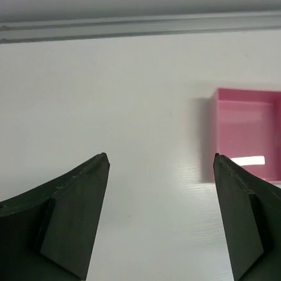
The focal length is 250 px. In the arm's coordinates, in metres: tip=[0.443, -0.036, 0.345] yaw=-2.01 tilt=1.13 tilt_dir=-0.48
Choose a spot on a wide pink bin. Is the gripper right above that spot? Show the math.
Wide pink bin: pixel (245, 134)
Where the gripper would land: (151, 183)
Gap right in the image: about 0.188 m
Gap up in the image: about 0.095 m
Image right, in the arm's axes = (cos(yaw), sin(yaw)) = (cos(-2.01), sin(-2.01)) = (-0.425, -0.905)
Image up, in the arm's axes = (-sin(yaw), cos(yaw)) = (0.905, -0.425)
Move = gap right * image right + gap up * image up = 0.188 * (-0.425, -0.905) + 0.095 * (0.905, -0.425) = (0.006, -0.211) m
Goal = tip + move = (0.443, -0.036) + (0.006, -0.211) = (0.449, -0.247) m
Length of the move = sqrt(0.006^2 + (-0.211)^2) = 0.211 m
Lined up (within 0.02 m)? 0.211 >= 0.02, so no
